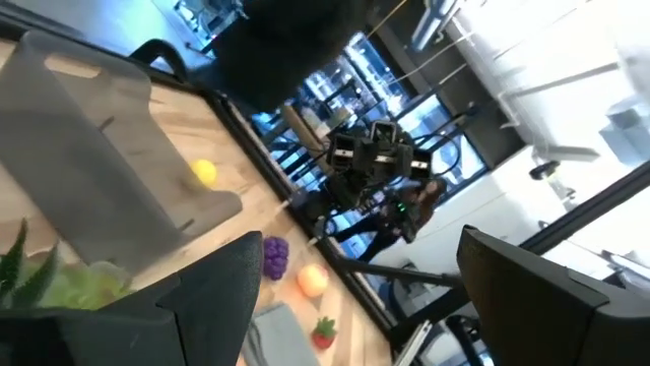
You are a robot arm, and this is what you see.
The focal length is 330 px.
how far is the lemon from the camera along each axis (x right, y down, z forward)? give three numbers in millimetres.
-168, -23, 446

